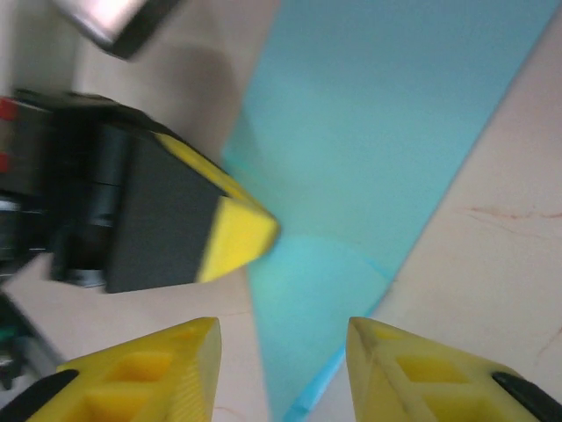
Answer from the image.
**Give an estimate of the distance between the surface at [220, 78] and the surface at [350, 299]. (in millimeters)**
About 122 millimetres.

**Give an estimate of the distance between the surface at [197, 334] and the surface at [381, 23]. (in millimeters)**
About 126 millimetres.

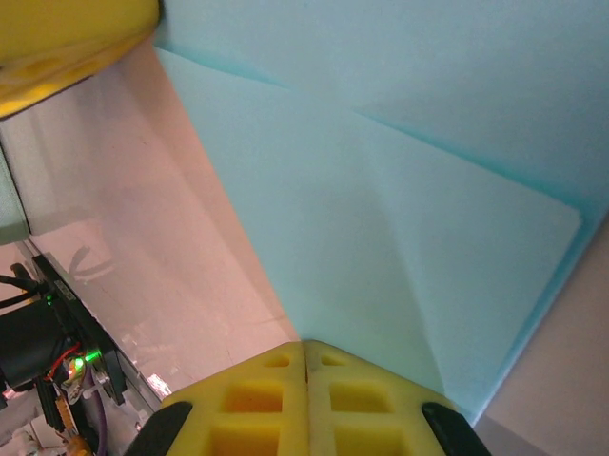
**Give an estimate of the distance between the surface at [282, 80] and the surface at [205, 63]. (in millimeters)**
About 25 millimetres.

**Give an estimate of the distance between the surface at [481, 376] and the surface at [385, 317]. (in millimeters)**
About 19 millimetres.

